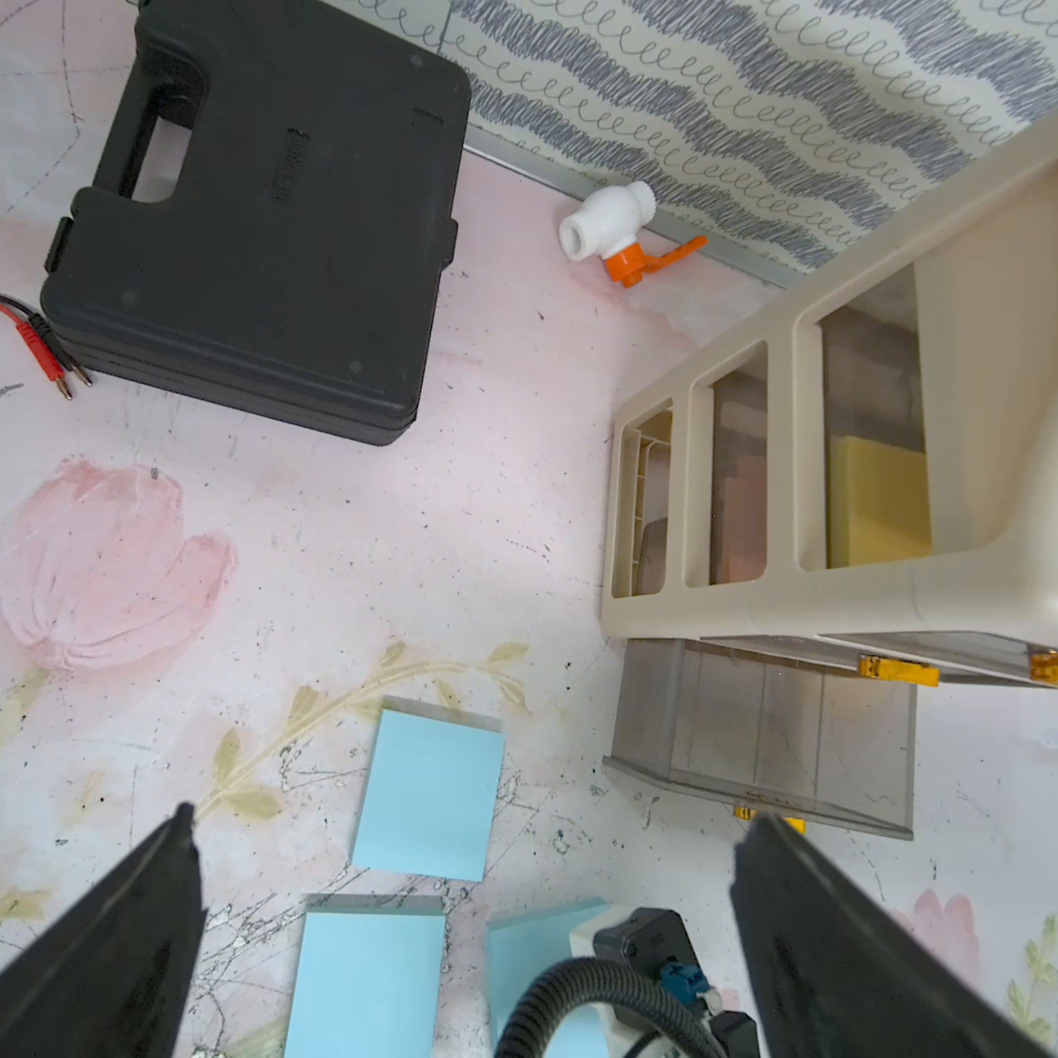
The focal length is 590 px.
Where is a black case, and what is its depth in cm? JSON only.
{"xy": [249, 295], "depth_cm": 30.3}
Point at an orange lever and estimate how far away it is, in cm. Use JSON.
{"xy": [632, 262], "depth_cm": 44.6}
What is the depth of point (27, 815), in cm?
28.7
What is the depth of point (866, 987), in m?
0.066
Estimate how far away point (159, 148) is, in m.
0.356
